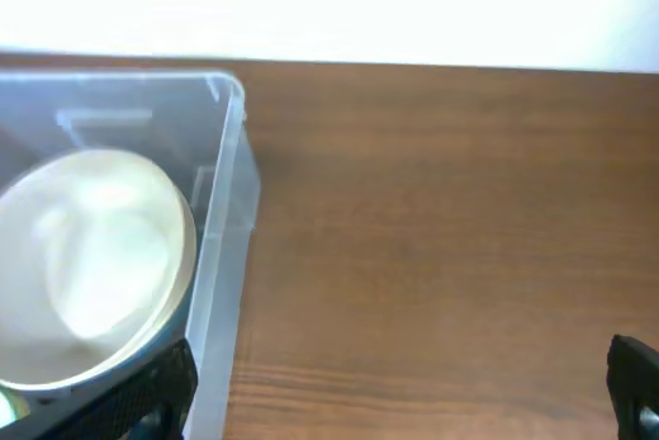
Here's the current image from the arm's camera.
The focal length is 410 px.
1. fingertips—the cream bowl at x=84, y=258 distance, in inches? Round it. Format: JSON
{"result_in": 17}
